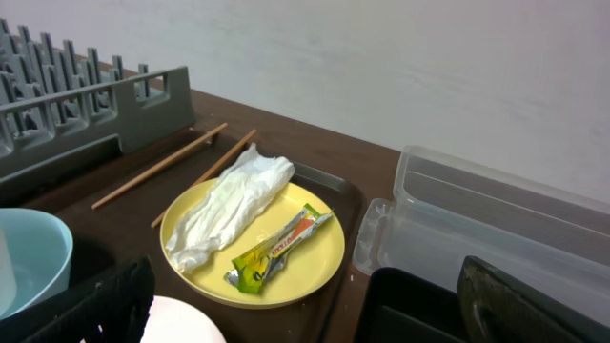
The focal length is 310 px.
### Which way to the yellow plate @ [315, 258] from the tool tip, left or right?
right

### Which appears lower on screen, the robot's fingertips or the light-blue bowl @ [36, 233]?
the robot's fingertips

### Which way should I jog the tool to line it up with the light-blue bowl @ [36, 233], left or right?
left

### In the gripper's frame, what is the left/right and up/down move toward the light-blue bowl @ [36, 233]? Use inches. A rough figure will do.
8 left, 3 down

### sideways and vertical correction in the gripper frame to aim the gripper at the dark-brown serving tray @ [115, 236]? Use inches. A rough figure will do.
7 left, 4 down

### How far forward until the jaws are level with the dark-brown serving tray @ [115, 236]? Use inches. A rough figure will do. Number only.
7

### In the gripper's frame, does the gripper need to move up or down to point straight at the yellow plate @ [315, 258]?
down

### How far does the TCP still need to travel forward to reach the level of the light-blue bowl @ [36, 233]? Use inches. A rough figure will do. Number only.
5

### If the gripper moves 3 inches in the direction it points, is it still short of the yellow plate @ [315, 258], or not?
yes

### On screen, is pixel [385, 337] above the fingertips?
no

